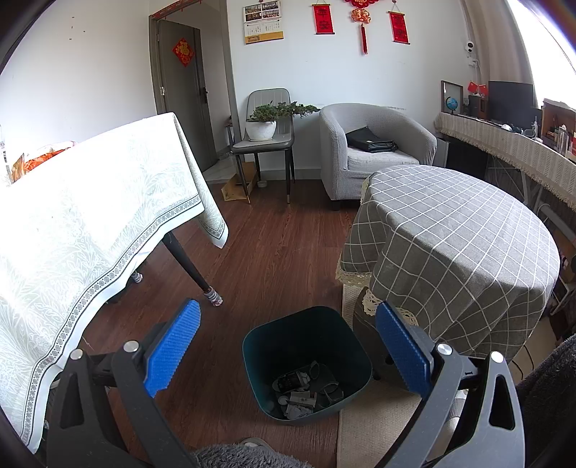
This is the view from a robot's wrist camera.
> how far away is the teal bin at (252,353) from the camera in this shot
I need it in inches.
17.4 inches
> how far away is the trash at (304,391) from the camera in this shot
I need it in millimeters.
526 millimeters
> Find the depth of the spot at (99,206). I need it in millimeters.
288 millimeters
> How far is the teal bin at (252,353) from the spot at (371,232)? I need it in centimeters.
35.6 centimeters
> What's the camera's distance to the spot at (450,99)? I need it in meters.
1.169 meters
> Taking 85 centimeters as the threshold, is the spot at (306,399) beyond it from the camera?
no
